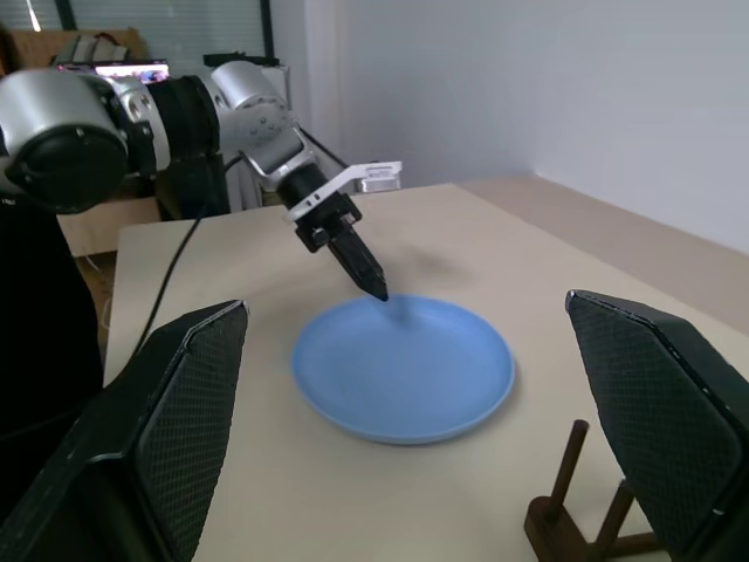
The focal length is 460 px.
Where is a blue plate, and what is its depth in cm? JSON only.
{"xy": [406, 369], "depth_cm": 39.4}
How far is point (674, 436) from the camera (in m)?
0.068
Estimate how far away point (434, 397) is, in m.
0.362
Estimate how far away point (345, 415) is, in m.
0.338
